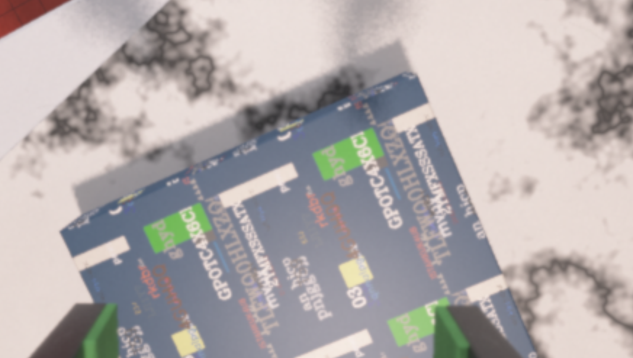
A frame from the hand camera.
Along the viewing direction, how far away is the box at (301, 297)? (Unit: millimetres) 283 millimeters.
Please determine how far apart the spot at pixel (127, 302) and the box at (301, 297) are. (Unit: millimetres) 70 millimeters.
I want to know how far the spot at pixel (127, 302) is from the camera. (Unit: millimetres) 281 millimeters.
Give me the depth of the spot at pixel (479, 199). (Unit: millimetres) 310 millimeters.
